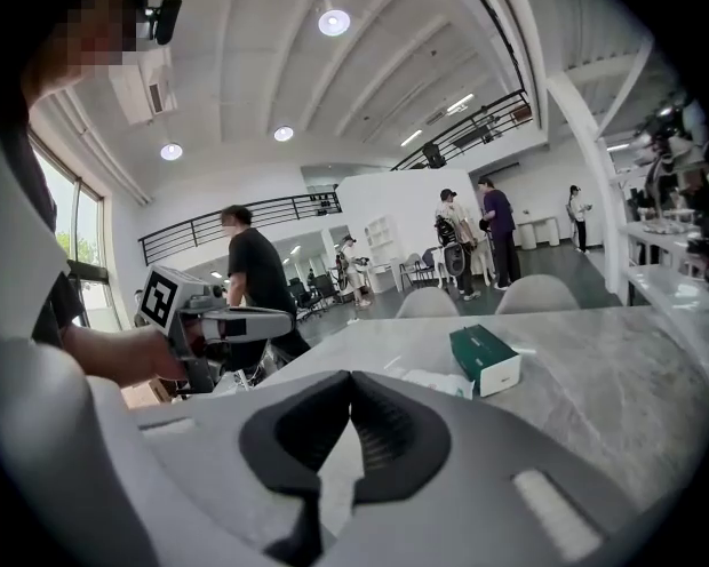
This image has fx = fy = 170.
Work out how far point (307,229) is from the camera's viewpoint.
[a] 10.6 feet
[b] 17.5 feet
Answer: b
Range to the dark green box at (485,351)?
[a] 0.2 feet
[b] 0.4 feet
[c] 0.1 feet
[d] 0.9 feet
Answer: d
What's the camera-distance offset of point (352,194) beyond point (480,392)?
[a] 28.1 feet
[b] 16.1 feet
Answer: b
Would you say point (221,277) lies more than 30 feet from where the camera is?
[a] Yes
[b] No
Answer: b
